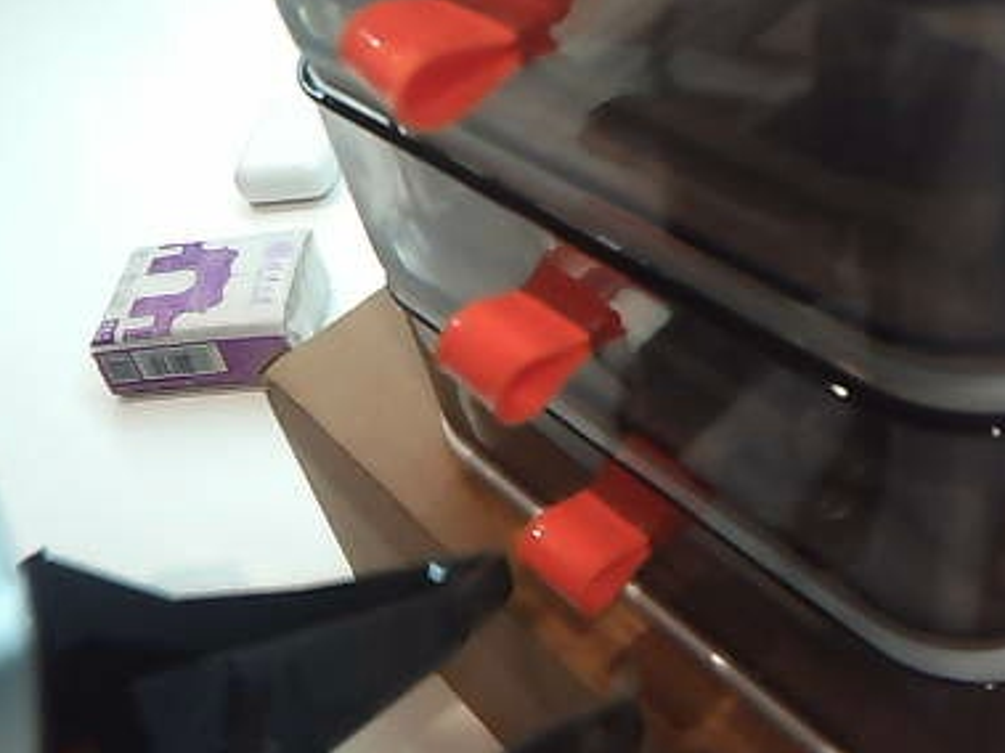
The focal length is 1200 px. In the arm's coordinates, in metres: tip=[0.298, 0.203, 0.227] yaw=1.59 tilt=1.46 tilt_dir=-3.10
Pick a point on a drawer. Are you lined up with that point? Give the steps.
Drawer: at (780, 141)
Spot straight below the gripper: below the picture
Error right in the picture ≈ 0.052 m
Error up in the picture ≈ 0.047 m
Picture right, in the arm's axes = (cos(yaw), sin(yaw)) = (cos(1.59), sin(1.59)) = (-0.019, 1.000)
Picture up, in the arm's axes = (-sin(yaw), cos(yaw)) = (-1.000, -0.019)
Move = error right × picture right + error up × picture up = 0.052 × (-0.019, 1.000) + 0.047 × (-1.000, -0.019) = (-0.048, 0.051) m
New position = tip + move = (0.298, 0.203) + (-0.048, 0.051) = (0.250, 0.254) m
Length of the move = √((-0.048)² + 0.051²) = 0.070 m
Lined up (within 0.02 m)? 0.070 ≥ 0.02, so no
